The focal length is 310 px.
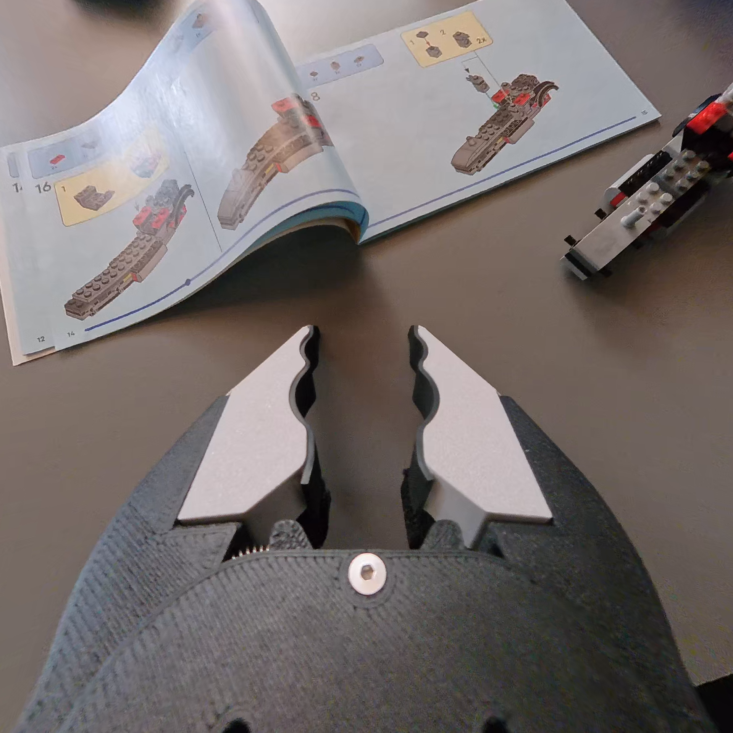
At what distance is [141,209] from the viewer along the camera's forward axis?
15.9 centimetres

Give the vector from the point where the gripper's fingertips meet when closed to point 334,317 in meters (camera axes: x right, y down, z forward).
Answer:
(-0.016, -0.008, 0.002)

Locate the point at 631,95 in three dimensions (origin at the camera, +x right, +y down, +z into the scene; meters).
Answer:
(0.159, -0.162, 0.184)

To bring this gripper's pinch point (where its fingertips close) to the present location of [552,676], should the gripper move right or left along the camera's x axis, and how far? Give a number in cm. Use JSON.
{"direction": "right", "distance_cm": 2.4}

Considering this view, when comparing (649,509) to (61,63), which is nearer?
(649,509)

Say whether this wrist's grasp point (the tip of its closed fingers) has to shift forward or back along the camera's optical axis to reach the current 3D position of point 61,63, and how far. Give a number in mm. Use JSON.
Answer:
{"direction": "forward", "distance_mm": 34}

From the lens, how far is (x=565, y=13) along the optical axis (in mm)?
198

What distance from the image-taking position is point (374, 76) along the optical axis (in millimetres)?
185

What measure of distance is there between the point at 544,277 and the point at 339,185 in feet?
0.37

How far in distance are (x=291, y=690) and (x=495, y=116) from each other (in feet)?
0.82

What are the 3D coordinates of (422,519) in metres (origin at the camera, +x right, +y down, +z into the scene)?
(0.024, 0.067, 0.134)

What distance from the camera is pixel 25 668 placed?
0.397 feet

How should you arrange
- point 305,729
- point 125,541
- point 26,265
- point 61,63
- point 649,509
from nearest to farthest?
1. point 305,729
2. point 125,541
3. point 649,509
4. point 26,265
5. point 61,63

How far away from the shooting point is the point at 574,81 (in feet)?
0.61

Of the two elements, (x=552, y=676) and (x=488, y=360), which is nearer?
(x=552, y=676)

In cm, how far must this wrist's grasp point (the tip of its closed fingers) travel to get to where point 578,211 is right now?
13.6

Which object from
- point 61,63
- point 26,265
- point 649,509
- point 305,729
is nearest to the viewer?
point 305,729

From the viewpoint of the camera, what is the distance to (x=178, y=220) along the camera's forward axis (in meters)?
0.15

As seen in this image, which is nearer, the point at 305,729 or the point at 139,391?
the point at 305,729

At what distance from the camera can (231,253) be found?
0.14 metres

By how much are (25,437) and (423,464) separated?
182 millimetres

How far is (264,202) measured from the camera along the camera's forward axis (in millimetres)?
130

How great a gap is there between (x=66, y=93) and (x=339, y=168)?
0.18 m

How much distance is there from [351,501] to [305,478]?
7.4 cm

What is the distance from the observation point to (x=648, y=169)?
0.521 feet

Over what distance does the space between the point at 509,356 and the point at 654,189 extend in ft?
0.35

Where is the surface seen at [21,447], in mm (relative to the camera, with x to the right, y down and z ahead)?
(-156, 37, 139)
